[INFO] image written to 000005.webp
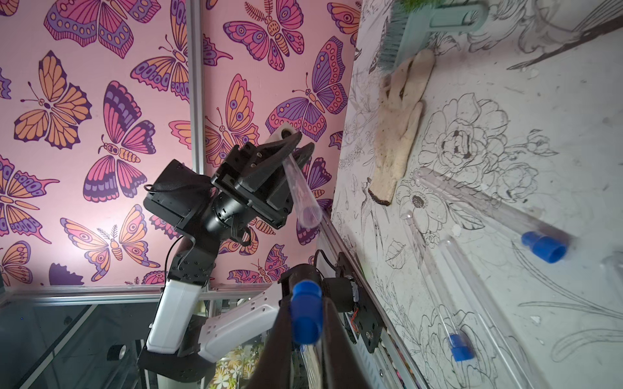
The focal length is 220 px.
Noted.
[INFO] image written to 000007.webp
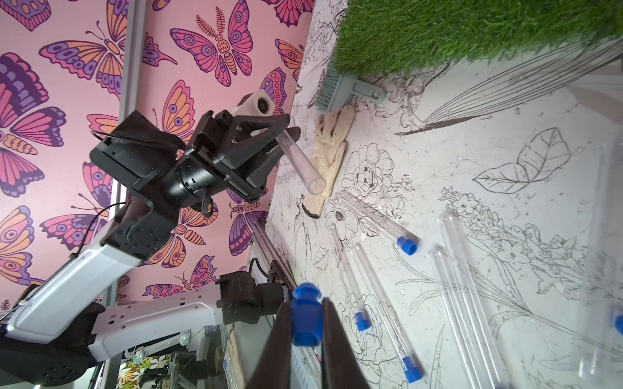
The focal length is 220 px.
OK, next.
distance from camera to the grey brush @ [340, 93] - 16.5 inches
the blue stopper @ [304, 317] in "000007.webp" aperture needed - 0.5 inches
